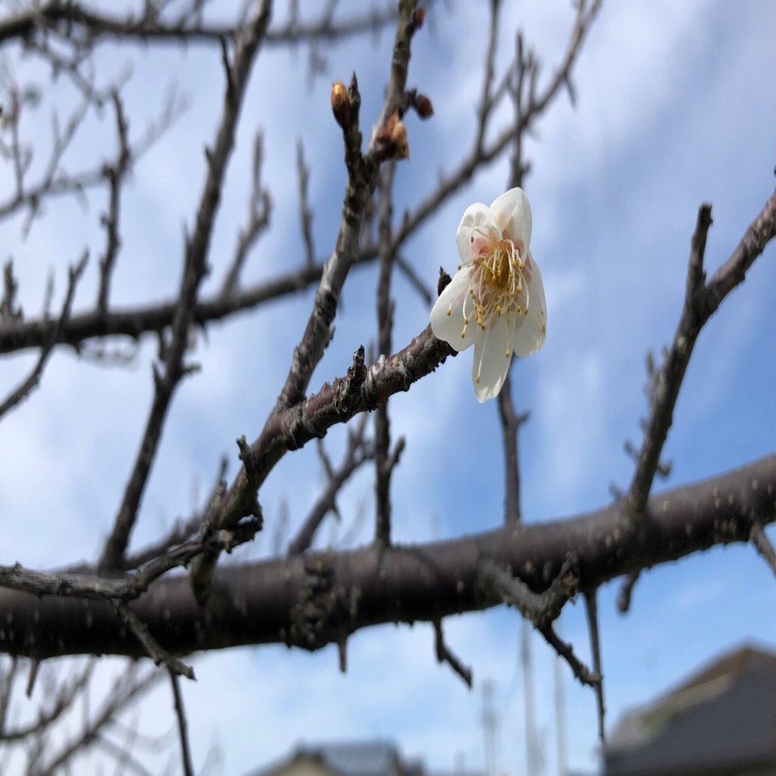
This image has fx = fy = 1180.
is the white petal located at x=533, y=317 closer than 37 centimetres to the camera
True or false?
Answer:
true
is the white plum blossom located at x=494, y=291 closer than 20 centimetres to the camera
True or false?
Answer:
true
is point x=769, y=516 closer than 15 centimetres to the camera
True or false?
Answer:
false
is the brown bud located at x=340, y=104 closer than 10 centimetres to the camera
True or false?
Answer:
false
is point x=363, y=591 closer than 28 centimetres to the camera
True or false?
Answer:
true
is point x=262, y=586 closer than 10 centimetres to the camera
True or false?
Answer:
false
